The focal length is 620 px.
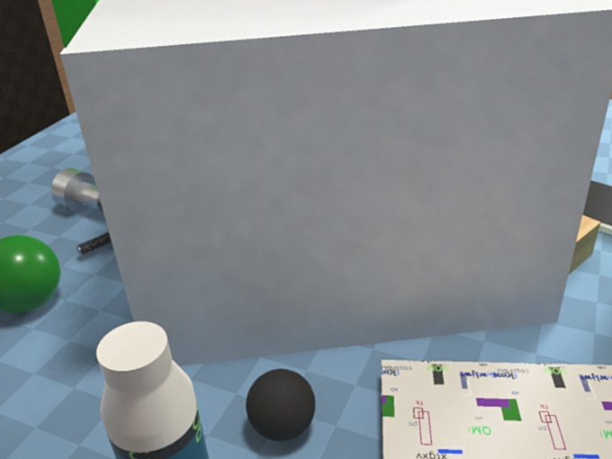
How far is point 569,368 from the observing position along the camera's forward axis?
1.214ft

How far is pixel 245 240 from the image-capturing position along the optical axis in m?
0.361

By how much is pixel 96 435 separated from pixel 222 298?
108 mm

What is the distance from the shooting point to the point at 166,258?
1.187 ft

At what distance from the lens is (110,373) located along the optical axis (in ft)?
0.856

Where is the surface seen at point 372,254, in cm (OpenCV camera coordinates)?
(4.0, 1.5, 37.6)

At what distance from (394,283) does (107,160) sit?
0.613 ft

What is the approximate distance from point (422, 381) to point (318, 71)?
0.189 m

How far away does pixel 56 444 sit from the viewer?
1.192 feet

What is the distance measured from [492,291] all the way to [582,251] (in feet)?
0.367

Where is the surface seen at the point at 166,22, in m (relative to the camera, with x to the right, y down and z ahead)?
(-0.074, -0.109, 0.329)

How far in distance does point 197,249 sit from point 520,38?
8.19 inches

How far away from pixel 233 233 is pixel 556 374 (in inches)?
8.19

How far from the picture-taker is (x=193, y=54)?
11.75 inches

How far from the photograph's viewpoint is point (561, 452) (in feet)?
1.059

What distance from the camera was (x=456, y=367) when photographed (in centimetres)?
37.5

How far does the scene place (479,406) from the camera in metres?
0.350

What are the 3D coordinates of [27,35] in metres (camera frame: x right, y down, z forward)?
(-0.946, -0.659, 2.113)
